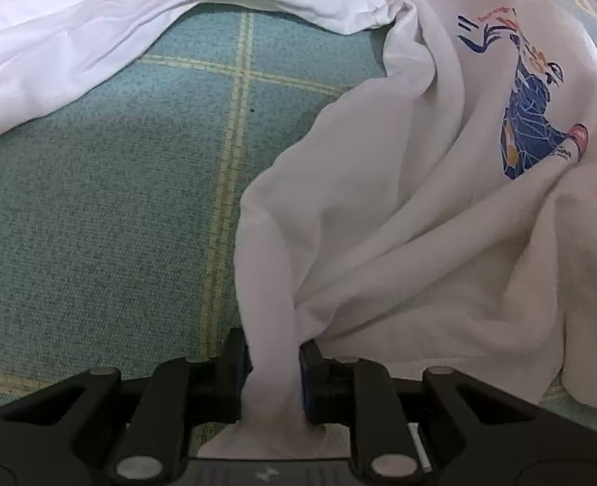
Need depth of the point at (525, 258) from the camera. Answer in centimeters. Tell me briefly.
The z-distance from the camera to the point at (525, 258) is 18.1 centimeters.

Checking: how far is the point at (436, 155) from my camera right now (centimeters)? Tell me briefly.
The range from the camera to the point at (436, 155) is 19.0 centimeters.

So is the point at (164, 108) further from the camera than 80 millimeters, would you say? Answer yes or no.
Yes

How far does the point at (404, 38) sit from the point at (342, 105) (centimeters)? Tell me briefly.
The Euclidean distance from the point at (342, 105) to the point at (404, 38) measures 7.6 centimeters.

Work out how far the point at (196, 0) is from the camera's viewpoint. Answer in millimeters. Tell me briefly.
The z-distance from the camera to the point at (196, 0) is 180 millimeters.

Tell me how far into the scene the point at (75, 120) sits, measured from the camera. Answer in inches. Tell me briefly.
In this image, the depth of the point at (75, 120) is roughly 6.0 inches.

